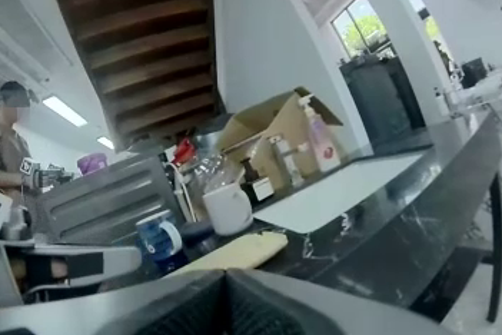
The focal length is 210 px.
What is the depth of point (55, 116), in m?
2.60
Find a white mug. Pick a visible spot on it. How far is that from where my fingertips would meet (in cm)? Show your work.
Where the fingertips would meet: at (216, 259), depth ≈ 10.7 cm
White mug: at (230, 209), depth ≈ 41.3 cm
Ahead = object depth - fingertip depth = 41.3 - 10.7 = 30.6 cm
Right of the fingertips ≈ 1.0 cm
Down from the fingertips ≈ 4.8 cm
Distance = √(ahead² + right² + down²) = √(30.6² + 1.0² + 4.8²) = 31.0 cm
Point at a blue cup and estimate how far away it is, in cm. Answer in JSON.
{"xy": [153, 236], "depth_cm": 36.8}
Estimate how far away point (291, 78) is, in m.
1.40
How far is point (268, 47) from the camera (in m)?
1.47
